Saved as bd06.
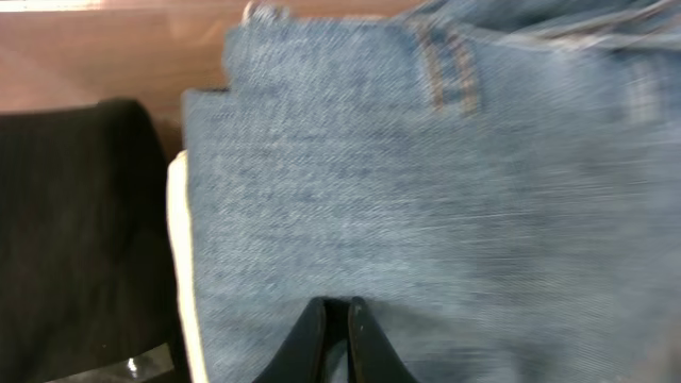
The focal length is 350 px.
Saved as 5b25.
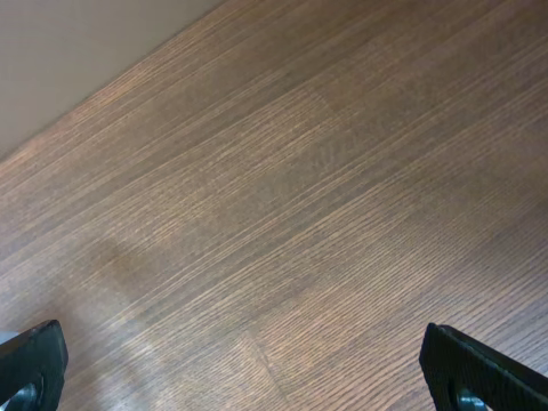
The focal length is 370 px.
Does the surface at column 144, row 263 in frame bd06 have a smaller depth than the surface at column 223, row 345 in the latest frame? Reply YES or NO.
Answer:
YES
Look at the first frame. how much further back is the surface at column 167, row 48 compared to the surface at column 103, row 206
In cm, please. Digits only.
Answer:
6.5
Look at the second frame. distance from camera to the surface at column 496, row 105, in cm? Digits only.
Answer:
32.8
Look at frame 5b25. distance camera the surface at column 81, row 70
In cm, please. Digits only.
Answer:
35.0
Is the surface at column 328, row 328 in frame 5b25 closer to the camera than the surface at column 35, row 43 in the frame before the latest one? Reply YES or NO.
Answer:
NO
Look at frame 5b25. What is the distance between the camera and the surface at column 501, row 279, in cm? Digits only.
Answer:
28.7
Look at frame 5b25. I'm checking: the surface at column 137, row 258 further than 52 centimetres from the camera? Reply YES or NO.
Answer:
NO
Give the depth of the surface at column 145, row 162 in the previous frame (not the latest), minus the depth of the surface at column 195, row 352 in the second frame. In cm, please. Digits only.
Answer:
-12.5
